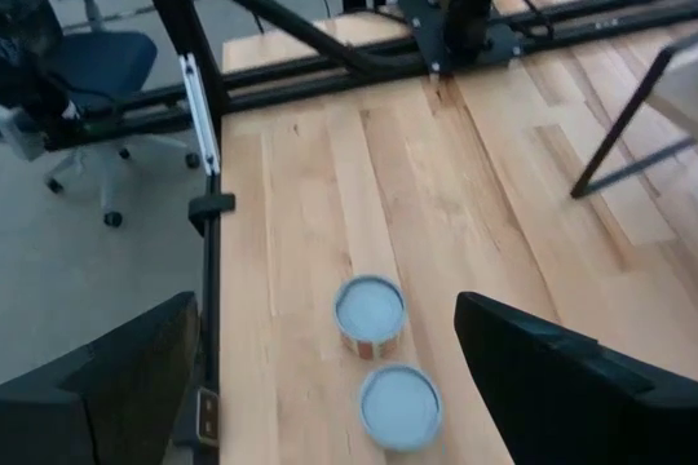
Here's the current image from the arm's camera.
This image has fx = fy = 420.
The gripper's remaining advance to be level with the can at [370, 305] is 24 cm.
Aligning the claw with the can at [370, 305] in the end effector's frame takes 6 cm to the right and 14 cm down.
